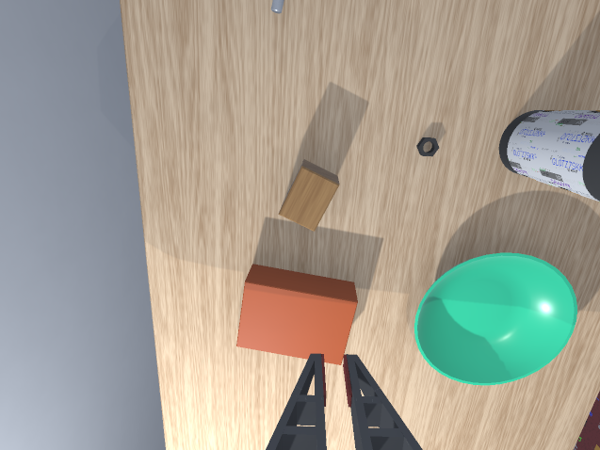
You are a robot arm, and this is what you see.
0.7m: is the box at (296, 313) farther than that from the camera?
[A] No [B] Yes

A

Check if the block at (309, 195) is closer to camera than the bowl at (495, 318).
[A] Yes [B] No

A

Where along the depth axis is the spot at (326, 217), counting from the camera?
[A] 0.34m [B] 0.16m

A

